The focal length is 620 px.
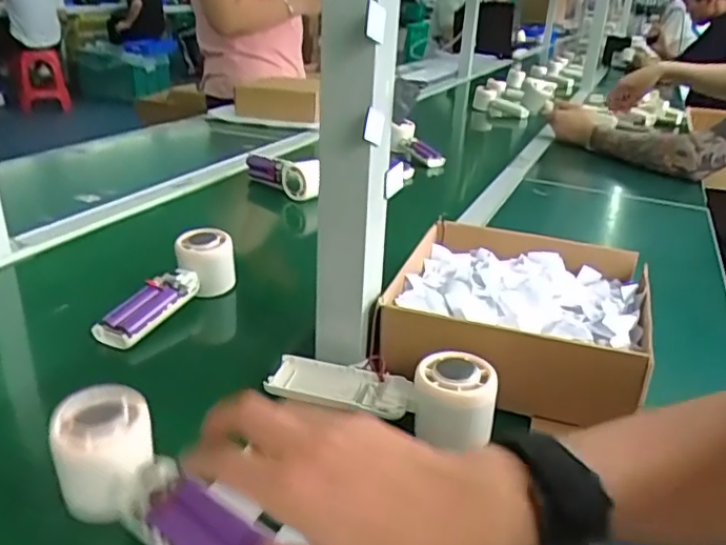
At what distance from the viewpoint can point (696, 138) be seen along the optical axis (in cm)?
112.2

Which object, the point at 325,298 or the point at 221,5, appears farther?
the point at 221,5

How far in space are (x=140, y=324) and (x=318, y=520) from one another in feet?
1.123

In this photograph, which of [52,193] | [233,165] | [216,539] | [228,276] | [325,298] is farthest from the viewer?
[52,193]

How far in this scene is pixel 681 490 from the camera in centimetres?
30.6

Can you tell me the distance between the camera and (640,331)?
0.492 meters

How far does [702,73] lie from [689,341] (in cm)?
103.5

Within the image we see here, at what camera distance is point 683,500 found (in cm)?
30.8

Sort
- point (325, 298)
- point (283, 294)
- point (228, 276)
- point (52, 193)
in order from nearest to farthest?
point (325, 298)
point (228, 276)
point (52, 193)
point (283, 294)

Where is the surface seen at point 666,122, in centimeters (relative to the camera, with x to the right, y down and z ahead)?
(82.4, -40.7, 167.5)

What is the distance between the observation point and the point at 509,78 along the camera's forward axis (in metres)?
2.001

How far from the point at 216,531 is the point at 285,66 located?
4.960 ft

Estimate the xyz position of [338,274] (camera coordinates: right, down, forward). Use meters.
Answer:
(-0.019, 0.001, 0.475)

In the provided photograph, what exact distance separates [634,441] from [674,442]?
0.022 metres

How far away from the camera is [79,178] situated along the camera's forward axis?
3.774 feet

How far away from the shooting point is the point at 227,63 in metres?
1.635

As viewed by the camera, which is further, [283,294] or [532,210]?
[283,294]

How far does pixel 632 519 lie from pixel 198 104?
8.322 ft

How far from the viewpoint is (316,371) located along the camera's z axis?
48.1cm

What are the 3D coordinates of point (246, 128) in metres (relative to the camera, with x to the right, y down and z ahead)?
(-0.258, -0.318, 1.367)

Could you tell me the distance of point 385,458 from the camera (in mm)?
274

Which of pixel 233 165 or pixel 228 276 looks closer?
pixel 228 276

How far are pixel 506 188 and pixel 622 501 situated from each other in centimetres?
91.2
